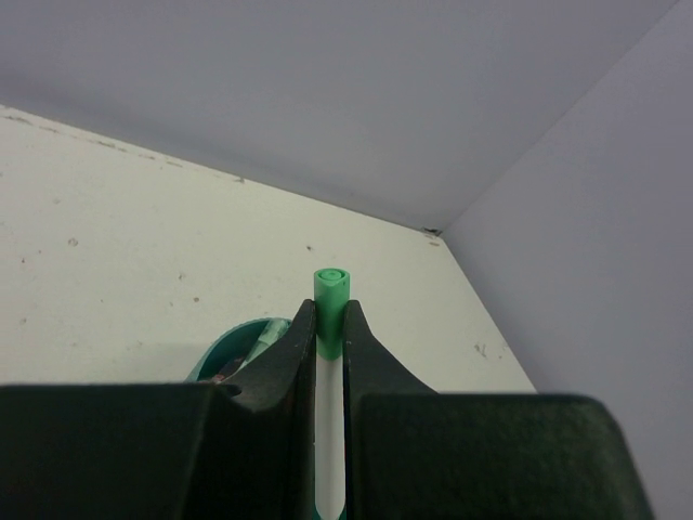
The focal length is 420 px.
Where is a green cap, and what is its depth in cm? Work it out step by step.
Location: (330, 282)
Endpoints: (331, 268), (331, 359)
Apparent size = 359 - 268 = 91 px
Physical size ~ 3.1 cm
Distance from the camera = focal length * physical size / apparent size = 420 * 3.1 / 91 = 14.3 cm
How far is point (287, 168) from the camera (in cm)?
62.2
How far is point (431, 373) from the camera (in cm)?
52.6
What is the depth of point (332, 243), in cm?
58.9
